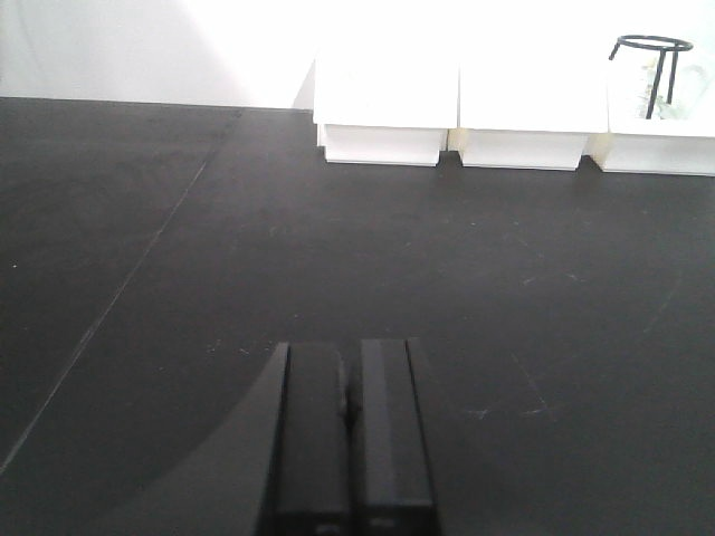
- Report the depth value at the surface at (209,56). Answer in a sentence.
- The surface at (209,56) sits about 31.0 inches away.
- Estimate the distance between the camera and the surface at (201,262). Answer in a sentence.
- It's about 17.3 inches away.
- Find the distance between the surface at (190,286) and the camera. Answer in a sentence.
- The camera is 16.2 inches from the surface at (190,286).
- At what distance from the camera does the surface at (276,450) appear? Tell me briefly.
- Approximately 3.1 inches.
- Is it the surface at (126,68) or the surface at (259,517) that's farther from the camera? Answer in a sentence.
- The surface at (126,68) is further away.
